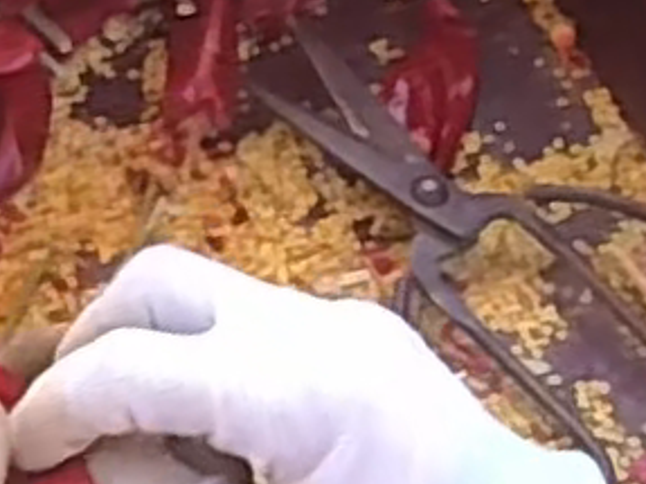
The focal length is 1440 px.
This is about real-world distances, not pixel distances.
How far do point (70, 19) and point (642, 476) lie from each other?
0.26m

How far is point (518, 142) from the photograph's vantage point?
50.8 centimetres

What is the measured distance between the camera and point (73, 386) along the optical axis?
329 millimetres

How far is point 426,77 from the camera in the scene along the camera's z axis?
515mm

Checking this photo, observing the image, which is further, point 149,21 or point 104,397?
point 149,21

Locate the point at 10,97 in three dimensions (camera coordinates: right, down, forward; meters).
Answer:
(-0.105, -0.048, 0.480)

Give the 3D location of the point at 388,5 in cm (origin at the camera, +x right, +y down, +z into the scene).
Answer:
(2.5, -9.0, 54.9)

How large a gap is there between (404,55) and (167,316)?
22.1 cm

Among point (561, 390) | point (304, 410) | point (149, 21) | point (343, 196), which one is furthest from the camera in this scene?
point (149, 21)

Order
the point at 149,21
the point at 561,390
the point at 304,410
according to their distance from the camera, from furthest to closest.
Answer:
the point at 149,21, the point at 561,390, the point at 304,410

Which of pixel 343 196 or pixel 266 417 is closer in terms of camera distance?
pixel 266 417

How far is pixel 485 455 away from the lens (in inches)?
13.38

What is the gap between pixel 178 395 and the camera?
32.3 cm

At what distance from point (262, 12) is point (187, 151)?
7.4 centimetres

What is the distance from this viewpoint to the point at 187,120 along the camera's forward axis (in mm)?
486

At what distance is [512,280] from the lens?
0.47m

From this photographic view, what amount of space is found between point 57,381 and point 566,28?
0.27 metres

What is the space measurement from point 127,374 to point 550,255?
18.7 cm

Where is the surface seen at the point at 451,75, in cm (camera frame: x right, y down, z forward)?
(4.6, -6.0, 51.9)

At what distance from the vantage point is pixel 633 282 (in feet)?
1.52

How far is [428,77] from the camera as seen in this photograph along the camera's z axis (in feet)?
1.69

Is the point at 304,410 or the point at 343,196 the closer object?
the point at 304,410

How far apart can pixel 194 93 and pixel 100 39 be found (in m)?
0.07
